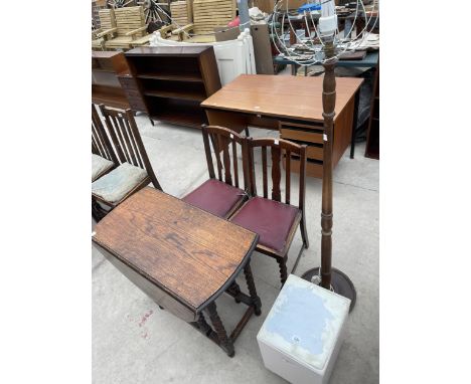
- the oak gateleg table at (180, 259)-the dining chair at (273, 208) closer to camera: the oak gateleg table
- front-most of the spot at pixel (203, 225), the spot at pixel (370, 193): the spot at pixel (203, 225)
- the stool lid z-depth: 1.38 m
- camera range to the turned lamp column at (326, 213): 1.42 m
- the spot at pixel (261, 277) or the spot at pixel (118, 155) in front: the spot at pixel (261, 277)
